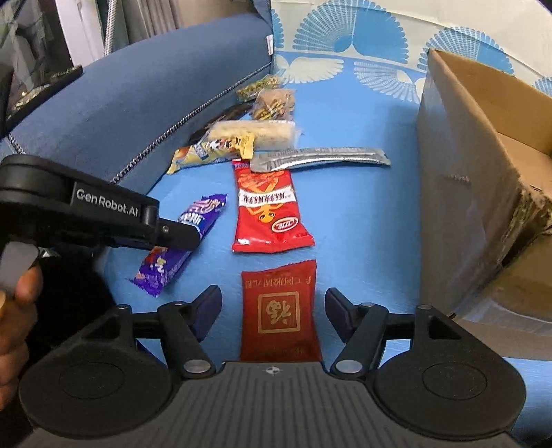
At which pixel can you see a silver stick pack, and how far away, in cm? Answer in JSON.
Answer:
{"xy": [320, 159], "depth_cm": 26.7}

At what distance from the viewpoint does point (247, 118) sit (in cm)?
38.5

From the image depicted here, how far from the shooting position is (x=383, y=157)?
276 millimetres

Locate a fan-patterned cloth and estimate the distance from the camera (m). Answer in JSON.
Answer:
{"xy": [345, 44], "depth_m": 0.470}

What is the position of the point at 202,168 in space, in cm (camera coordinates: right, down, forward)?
(-8.5, -7.5, 30.2)

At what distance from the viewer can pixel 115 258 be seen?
22.1 centimetres

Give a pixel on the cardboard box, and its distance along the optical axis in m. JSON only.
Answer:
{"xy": [482, 154], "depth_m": 0.091}

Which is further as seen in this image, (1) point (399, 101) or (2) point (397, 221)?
(1) point (399, 101)

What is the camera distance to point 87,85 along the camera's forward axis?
199 mm

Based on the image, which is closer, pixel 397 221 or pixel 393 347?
pixel 393 347

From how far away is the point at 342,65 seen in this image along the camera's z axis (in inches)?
19.60

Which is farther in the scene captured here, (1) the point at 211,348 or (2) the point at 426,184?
(2) the point at 426,184

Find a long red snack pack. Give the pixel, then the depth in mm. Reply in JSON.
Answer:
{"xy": [268, 210], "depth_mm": 227}

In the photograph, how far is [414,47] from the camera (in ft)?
1.328

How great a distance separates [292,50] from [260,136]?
0.404 metres

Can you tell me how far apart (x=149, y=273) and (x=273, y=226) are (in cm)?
10.5

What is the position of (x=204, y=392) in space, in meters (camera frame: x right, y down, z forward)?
(-0.015, 0.036, 0.047)

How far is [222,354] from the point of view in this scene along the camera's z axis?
0.154 m

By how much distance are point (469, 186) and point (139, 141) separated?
0.323 m

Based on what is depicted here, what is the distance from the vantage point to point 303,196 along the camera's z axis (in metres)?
0.250

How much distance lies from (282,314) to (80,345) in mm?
127

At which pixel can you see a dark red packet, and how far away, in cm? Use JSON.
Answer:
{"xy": [279, 314], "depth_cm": 16.2}
